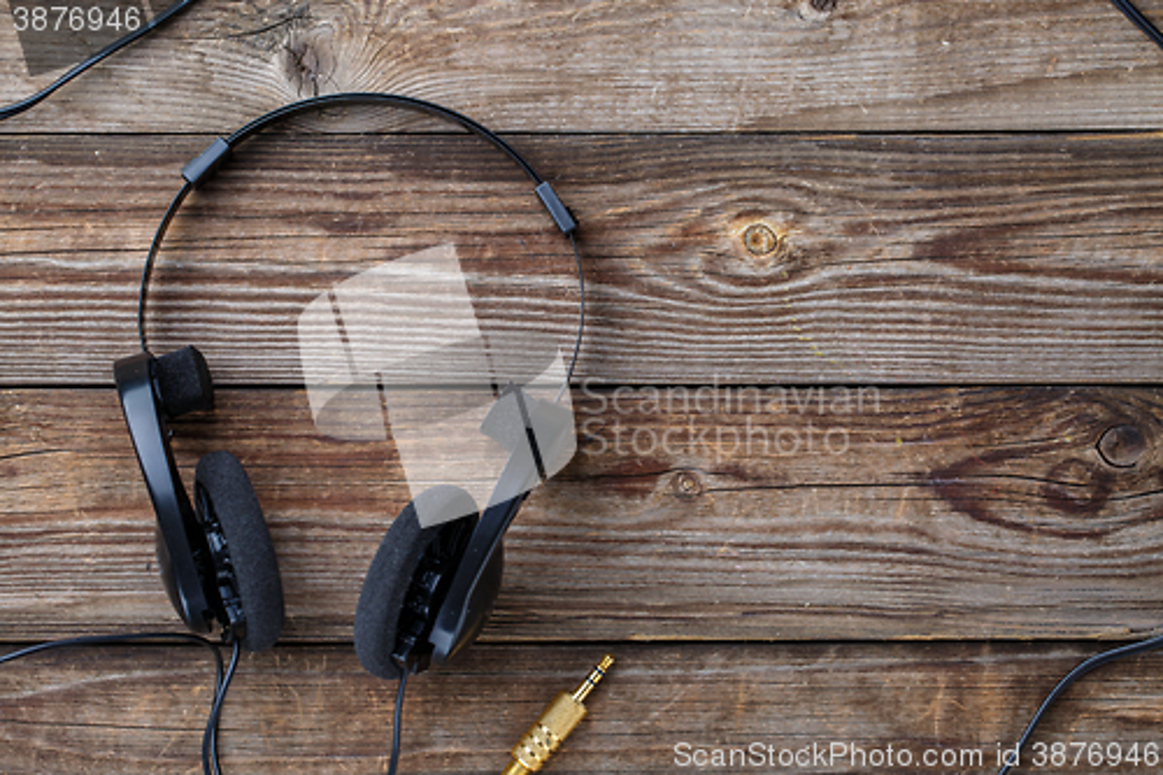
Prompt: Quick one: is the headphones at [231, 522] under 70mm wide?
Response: Nope

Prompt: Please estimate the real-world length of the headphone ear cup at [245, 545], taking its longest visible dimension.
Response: 55mm

